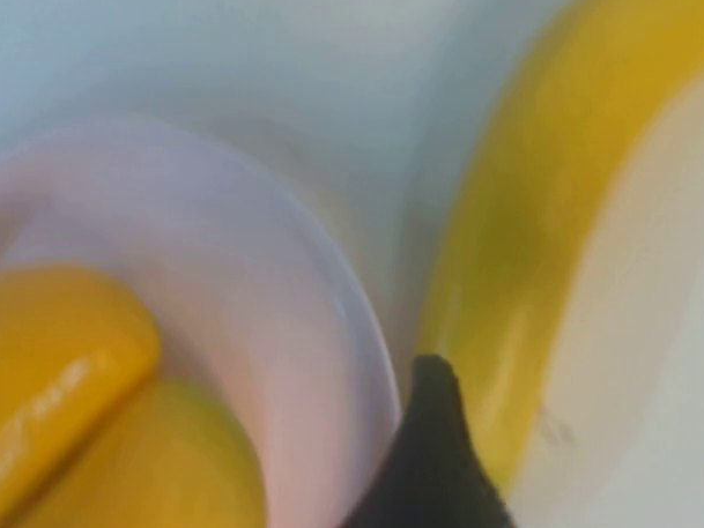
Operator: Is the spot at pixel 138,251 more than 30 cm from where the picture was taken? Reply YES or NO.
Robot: NO
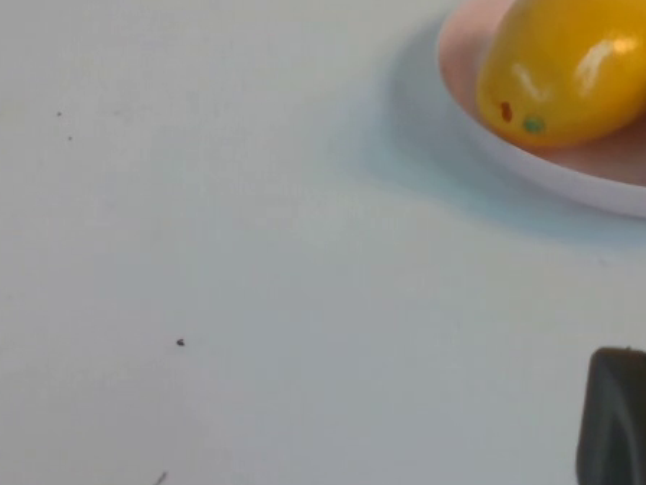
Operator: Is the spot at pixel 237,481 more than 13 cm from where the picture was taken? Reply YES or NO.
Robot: YES
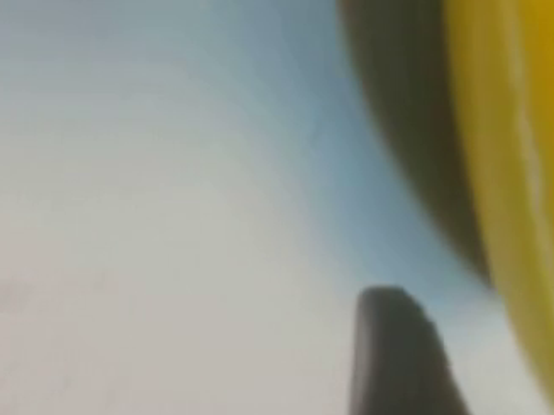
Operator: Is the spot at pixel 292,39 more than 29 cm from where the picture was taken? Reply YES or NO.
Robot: NO
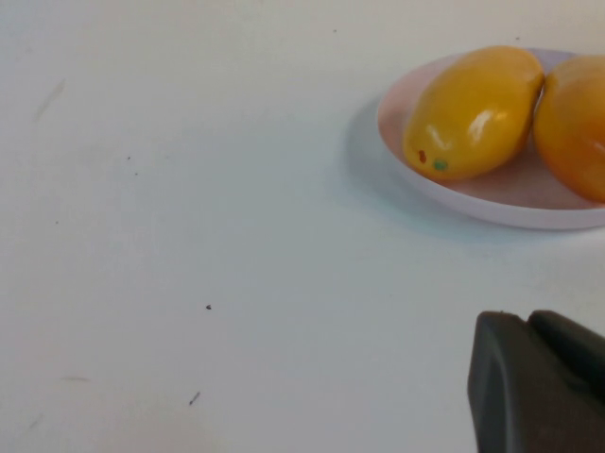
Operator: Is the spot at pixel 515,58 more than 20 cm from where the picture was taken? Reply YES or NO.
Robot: YES
